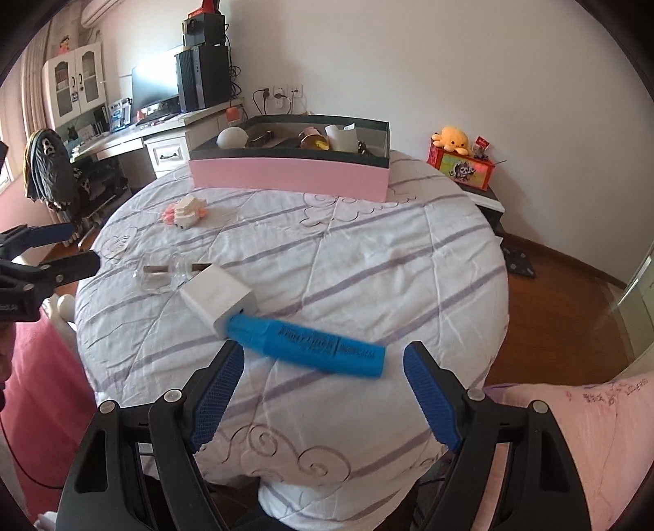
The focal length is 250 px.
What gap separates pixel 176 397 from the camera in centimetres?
6.6

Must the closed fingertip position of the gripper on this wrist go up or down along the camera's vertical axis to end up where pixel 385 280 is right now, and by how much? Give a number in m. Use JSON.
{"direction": "up", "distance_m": 0.036}

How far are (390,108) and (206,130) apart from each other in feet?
3.114

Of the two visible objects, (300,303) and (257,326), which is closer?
(257,326)

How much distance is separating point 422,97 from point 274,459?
147.2 centimetres

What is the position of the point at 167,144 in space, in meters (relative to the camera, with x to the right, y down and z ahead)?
(-0.732, -0.641, 0.898)

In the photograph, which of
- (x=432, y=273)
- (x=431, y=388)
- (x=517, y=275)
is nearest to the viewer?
(x=431, y=388)

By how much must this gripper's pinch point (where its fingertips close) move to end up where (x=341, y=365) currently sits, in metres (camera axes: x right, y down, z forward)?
(0.010, 0.013, 0.011)

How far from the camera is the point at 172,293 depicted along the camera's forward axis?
0.624ft

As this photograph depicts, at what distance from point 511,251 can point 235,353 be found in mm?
1809

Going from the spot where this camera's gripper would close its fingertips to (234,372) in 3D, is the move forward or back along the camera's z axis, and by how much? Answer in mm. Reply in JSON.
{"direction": "back", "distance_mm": 32}

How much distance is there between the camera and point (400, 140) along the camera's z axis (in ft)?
3.935

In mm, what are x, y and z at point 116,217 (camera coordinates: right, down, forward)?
(-318, -97, 284)

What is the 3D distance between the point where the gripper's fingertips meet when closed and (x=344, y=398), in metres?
0.035

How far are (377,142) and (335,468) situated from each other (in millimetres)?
510

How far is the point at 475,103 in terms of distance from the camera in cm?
90.3

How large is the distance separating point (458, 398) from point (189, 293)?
0.177 metres

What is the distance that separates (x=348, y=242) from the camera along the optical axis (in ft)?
0.778

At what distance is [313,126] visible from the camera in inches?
17.44

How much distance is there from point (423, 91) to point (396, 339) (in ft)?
4.505

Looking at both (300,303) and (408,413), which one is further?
(300,303)

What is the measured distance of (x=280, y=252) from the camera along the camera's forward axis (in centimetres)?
22.8

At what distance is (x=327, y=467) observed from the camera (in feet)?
0.369

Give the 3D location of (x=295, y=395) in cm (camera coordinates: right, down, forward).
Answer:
(-1.6, 6.8, 13.7)

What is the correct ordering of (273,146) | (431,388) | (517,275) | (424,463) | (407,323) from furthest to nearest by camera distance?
(517,275)
(273,146)
(407,323)
(424,463)
(431,388)

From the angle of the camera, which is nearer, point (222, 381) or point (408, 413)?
point (222, 381)

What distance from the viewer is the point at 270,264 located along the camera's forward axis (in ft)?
0.712
